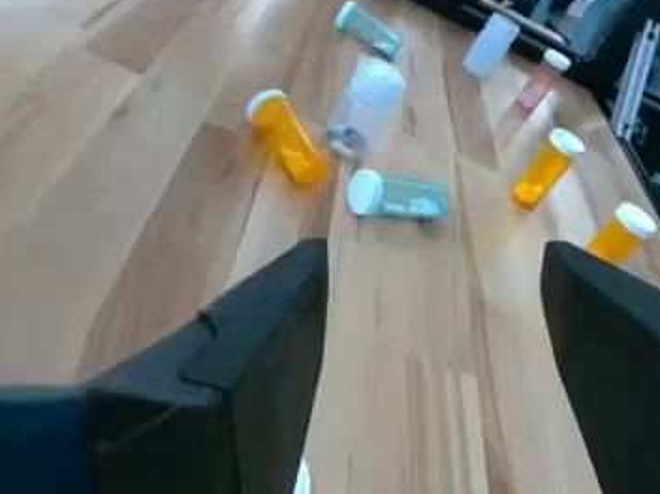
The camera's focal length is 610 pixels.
Could a small rightward step, from the camera's view, help line the gripper up with the orange bottle @ <271, 119>?

No

In a 180-degree rotated copy of this photo, is the gripper to the right of the orange bottle @ <271, 119>?

No

